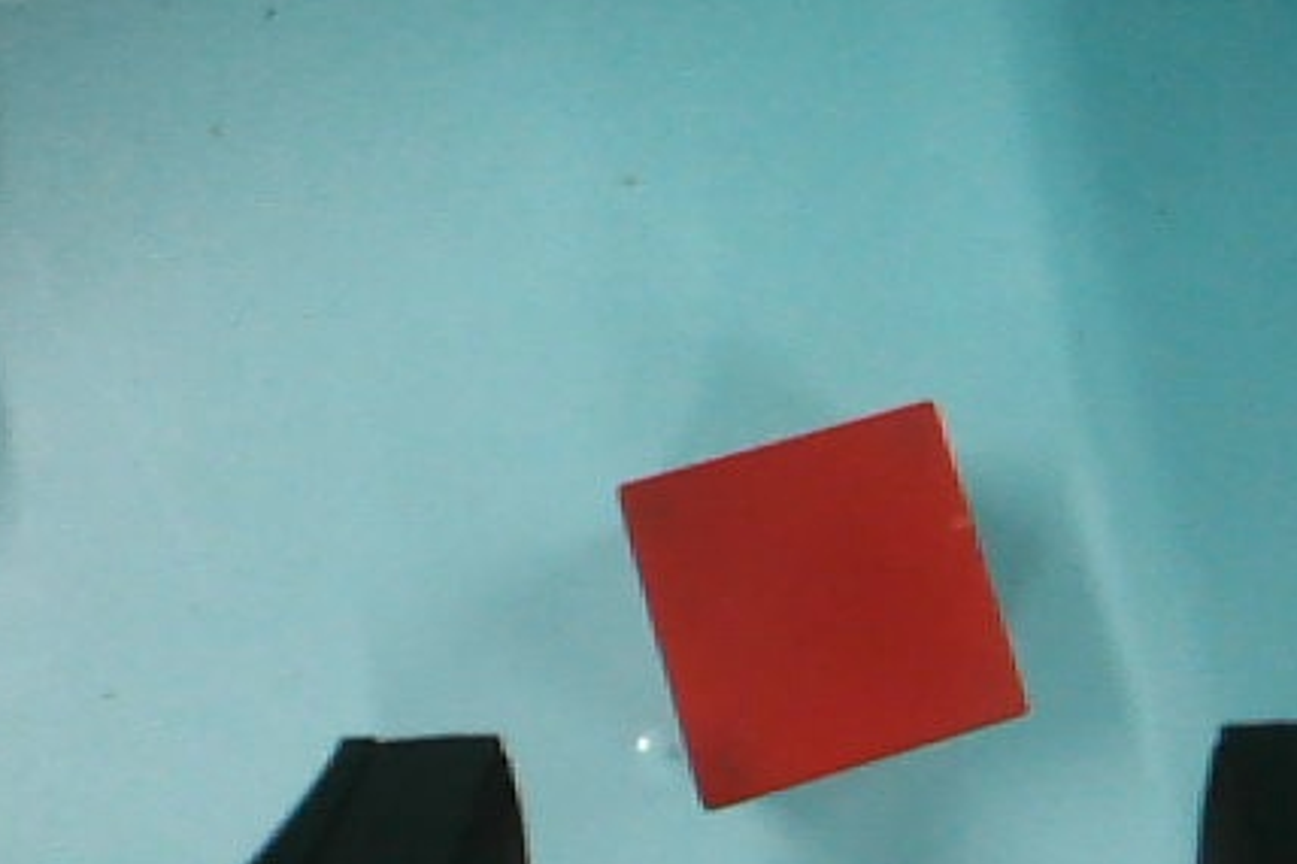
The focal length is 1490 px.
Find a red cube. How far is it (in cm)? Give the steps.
Position in the image: (825, 613)
Edges: (777, 444), (867, 762)
Span in the image = sqrt((867 - 777)**2 + (762 - 444)**2) = 330 px
True span ~ 3.5 cm
Distance from the camera = focal length * true span / span in the image = 1490 * 3.5 / 330 = 15.8 cm
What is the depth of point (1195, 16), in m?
0.22
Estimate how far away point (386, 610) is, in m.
0.19
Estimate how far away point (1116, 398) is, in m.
0.21
